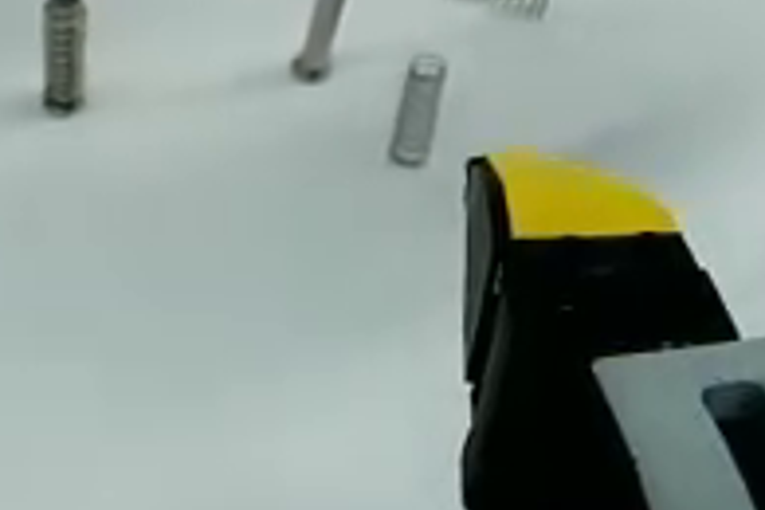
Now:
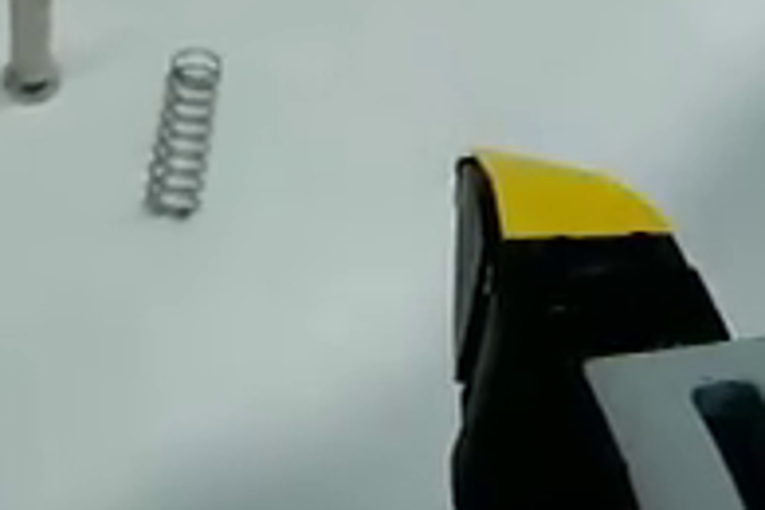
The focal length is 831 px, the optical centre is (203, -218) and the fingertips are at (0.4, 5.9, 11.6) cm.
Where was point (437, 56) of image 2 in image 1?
[604, 92]
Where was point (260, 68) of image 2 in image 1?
[470, 76]
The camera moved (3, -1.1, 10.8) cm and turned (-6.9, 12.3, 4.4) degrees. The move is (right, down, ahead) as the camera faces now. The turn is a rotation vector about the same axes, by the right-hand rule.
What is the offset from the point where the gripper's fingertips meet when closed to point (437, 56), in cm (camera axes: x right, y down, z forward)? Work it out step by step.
Same point in image 1: (604, 92)
Lens distortion: too large to triangulate
Depth ≈ 26.1 cm
Right of the camera ≈ 7.9 cm
Down from the camera ≈ 9.2 cm
From the fingertips = (right, down, depth) − fingertips = (7.9, 9.2, 26.1) − (0.4, 5.9, 11.6) = (7.5, 3.3, 14.5) cm
Between the fingers? no
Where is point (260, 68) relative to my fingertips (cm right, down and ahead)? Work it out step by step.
Same point in image 1: (470, 76)
Lens distortion: too large to triangulate
Depth ≈ 25.0 cm
Right of the camera ≈ 1.8 cm
Down from the camera ≈ 9.0 cm
From the fingertips = (right, down, depth) − fingertips = (1.8, 9.0, 25.0) − (0.4, 5.9, 11.6) = (1.4, 3.1, 13.4) cm
Between the fingers? no
